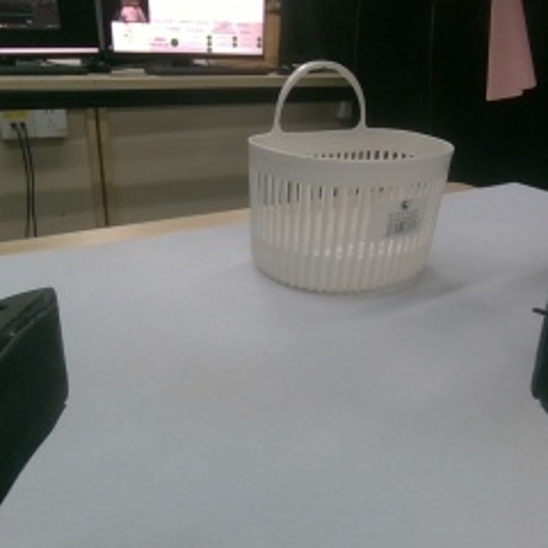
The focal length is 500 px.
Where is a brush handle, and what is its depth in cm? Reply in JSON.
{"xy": [510, 51], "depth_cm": 32.4}
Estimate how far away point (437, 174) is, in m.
0.351
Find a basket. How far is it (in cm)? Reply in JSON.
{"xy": [350, 206], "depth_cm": 33.5}
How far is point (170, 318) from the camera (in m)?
0.331
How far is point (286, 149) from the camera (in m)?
0.412
